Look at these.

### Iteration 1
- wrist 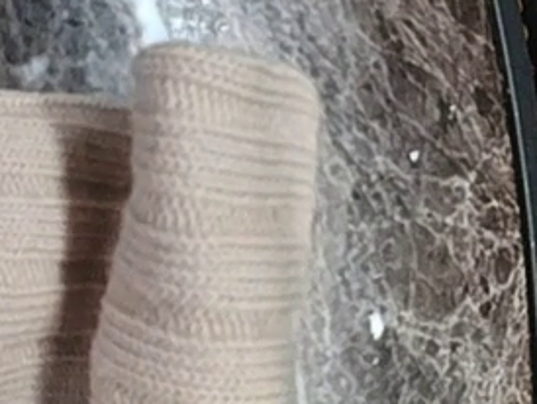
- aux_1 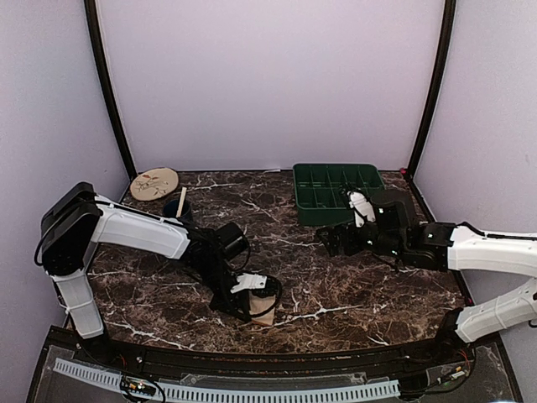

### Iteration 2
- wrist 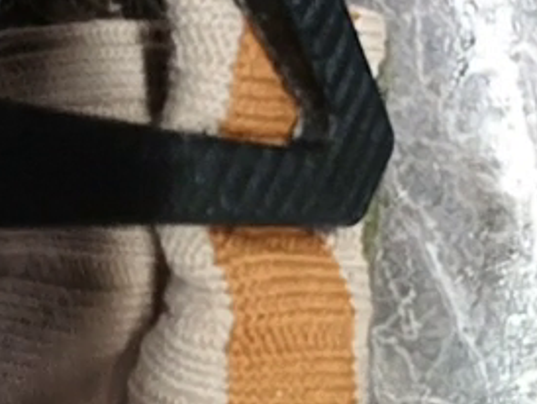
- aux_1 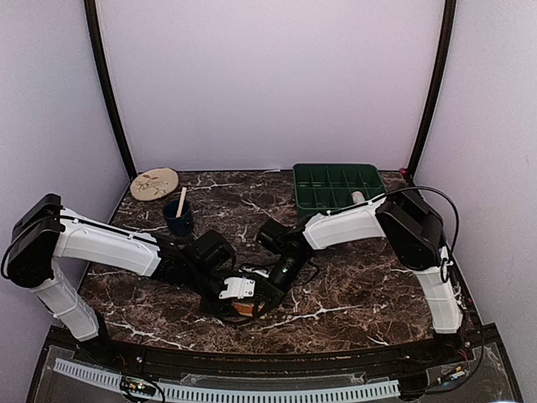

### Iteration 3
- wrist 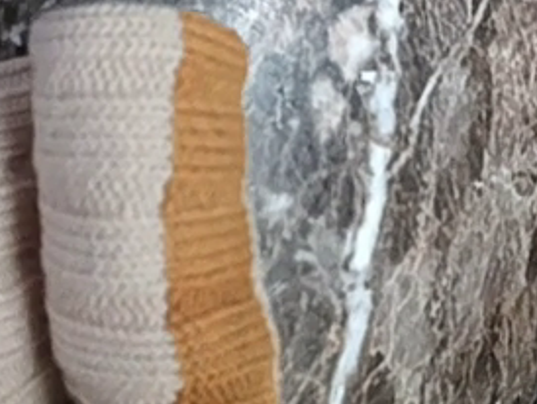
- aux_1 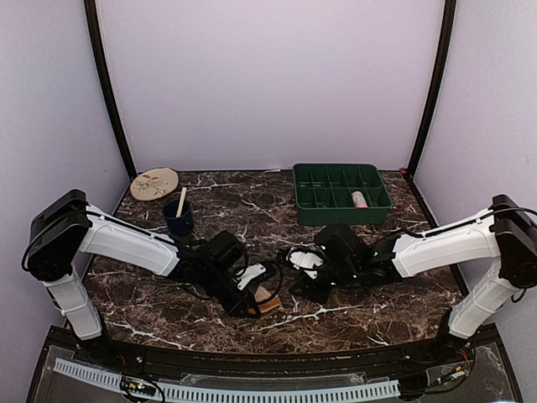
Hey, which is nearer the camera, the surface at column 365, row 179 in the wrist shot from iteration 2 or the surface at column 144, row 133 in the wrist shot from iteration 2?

The surface at column 144, row 133 in the wrist shot from iteration 2.

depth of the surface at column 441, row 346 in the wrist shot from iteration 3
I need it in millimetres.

Roughly 142 millimetres.

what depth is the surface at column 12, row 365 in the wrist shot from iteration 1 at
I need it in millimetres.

Roughly 88 millimetres.

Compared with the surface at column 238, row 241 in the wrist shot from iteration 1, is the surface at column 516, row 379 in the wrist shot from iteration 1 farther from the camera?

Yes.

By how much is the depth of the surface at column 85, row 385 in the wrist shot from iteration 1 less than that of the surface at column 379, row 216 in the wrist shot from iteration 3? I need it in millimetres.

36 millimetres.

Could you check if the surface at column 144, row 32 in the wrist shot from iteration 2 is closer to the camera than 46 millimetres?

No.

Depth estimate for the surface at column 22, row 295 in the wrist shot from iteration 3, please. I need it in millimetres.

Roughly 83 millimetres.

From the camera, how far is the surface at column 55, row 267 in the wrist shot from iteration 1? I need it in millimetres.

Roughly 89 millimetres.

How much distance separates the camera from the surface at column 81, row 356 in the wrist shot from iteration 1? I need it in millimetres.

Roughly 93 millimetres.

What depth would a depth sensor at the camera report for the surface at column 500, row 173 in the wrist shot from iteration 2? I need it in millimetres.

Roughly 109 millimetres.

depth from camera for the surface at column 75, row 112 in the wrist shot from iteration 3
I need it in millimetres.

Roughly 69 millimetres.

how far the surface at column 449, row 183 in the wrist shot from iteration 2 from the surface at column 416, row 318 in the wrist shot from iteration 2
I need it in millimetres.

Roughly 23 millimetres.

